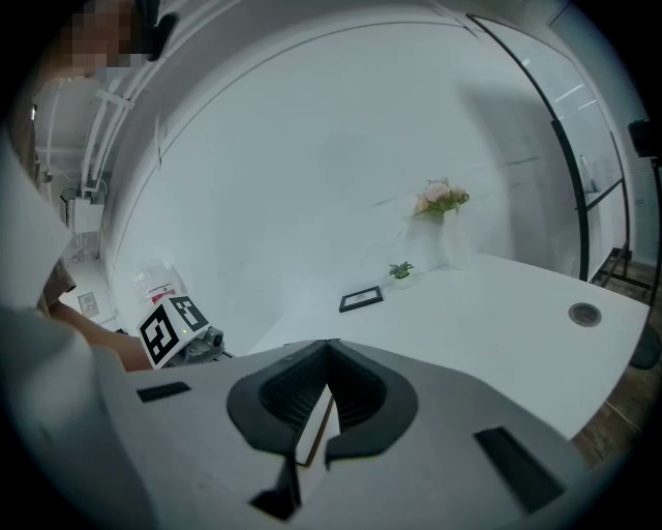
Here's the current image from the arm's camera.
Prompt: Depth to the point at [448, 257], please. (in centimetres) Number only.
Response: 53.3

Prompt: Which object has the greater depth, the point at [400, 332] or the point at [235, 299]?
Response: point at [235, 299]

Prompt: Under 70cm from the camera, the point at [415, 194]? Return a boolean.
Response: True

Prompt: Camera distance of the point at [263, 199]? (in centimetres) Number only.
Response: 63.0

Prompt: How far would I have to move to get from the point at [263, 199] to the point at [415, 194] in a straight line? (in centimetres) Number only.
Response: 62.5

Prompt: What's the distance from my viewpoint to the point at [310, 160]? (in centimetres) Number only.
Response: 56.5

